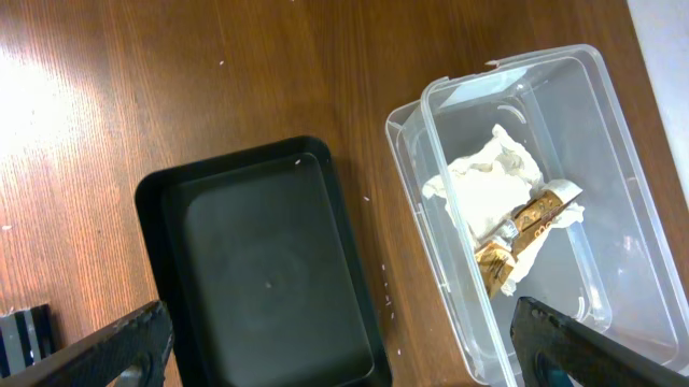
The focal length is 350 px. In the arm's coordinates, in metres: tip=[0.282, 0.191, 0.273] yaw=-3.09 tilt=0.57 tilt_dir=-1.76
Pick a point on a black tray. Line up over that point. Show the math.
Black tray: pixel (256, 264)
Spot straight below the gripper: (304, 250)
Error right in the image: about -0.050 m
Error up in the image: about -0.014 m
Image right, in the arm's axes = (cos(yaw), sin(yaw)) = (cos(-3.09), sin(-3.09)) = (-0.999, -0.052)
Image up, in the arm's axes = (-sin(yaw), cos(yaw)) = (0.052, -0.999)
Move = error right * image right + error up * image up = -0.050 * (-0.999, -0.052) + (-0.014) * (0.052, -0.999) = (0.049, 0.017) m
New position = tip + move = (0.282, 0.191) + (0.049, 0.017) = (0.331, 0.208) m
Distance to move = sqrt(0.049^2 + 0.017^2) = 0.052 m
Lined up before the move (within 0.02 m)? 0.052 >= 0.02, so no
